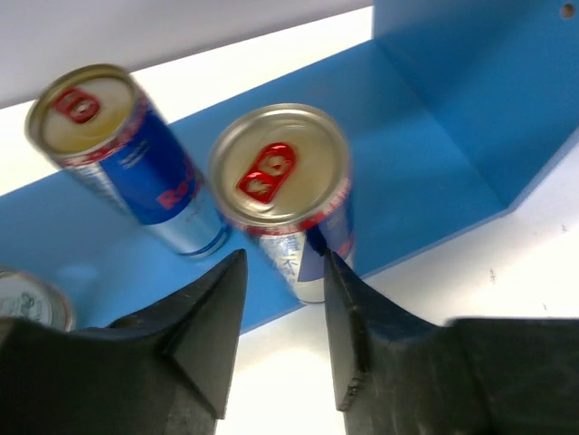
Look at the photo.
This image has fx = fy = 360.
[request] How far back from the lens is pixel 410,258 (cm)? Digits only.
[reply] 24.9
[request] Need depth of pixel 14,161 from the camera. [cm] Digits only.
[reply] 34.9
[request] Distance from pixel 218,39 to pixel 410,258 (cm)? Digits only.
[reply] 29.9
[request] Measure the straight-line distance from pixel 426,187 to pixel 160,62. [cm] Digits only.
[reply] 31.0
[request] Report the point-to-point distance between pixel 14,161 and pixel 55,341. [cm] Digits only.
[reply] 40.7
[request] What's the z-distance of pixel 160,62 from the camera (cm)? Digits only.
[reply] 38.5
